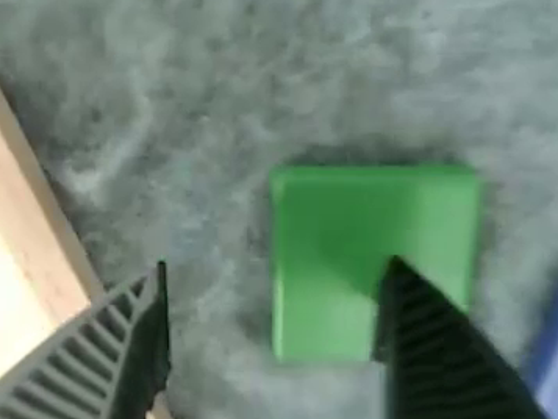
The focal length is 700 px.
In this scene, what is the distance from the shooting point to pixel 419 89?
0.408 ft

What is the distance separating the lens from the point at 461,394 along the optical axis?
0.305 ft

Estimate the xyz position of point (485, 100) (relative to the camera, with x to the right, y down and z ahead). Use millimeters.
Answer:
(36, -19, 125)

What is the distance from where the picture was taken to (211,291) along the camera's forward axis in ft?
0.438

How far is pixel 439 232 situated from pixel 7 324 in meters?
0.081

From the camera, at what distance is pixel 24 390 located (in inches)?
3.55

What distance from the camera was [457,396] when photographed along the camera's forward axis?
93 millimetres

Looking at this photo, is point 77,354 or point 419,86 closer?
point 77,354

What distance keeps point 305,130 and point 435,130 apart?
0.90 inches

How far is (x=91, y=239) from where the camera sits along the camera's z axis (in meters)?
0.130

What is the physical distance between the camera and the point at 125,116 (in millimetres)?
125

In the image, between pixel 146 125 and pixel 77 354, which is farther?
pixel 146 125

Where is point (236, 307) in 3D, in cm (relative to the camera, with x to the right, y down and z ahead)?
(-0.8, 1.9, 13.4)

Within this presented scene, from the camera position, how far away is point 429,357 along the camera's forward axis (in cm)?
10.0

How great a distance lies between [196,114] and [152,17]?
1.8 centimetres

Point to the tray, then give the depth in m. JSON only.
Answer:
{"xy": [2, 164], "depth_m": 0.116}

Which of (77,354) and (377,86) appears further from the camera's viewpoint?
(377,86)

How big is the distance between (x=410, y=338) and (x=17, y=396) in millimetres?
55
